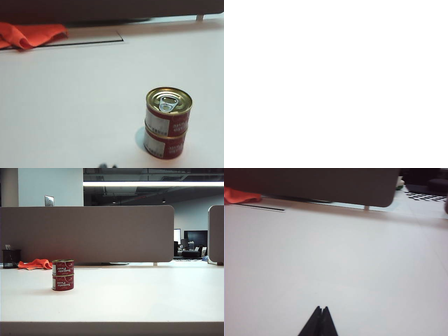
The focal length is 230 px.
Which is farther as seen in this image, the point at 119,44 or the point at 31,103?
the point at 119,44

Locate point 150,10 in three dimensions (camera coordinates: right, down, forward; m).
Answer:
(0.124, -0.235, 0.728)

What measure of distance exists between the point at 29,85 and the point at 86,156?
21.0cm

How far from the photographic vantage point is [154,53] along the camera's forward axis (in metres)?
0.555

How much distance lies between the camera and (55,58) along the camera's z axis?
1.757 feet

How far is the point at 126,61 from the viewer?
0.520 meters

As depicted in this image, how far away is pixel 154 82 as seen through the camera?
43.8 centimetres

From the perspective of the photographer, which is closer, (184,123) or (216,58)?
(184,123)

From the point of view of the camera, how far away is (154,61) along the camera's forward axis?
519mm

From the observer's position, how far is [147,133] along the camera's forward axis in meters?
0.280

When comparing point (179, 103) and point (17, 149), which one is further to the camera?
point (17, 149)

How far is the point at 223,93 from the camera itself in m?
0.405

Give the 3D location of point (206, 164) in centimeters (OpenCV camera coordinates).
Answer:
(11.5, 9.9, 27.4)

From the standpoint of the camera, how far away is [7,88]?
17.00 inches

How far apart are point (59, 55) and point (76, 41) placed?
9.2cm

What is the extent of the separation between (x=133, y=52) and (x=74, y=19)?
24.2cm

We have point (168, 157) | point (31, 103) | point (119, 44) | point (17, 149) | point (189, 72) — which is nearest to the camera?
point (168, 157)

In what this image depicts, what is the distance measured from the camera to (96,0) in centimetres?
67.7

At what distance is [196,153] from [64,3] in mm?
549

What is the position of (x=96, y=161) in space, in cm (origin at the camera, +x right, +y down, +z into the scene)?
(-1.9, 9.5, 28.5)

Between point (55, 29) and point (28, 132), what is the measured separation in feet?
1.243

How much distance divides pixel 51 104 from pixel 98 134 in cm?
10.7

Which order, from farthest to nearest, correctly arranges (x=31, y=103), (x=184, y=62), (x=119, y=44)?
(x=119, y=44) > (x=184, y=62) > (x=31, y=103)
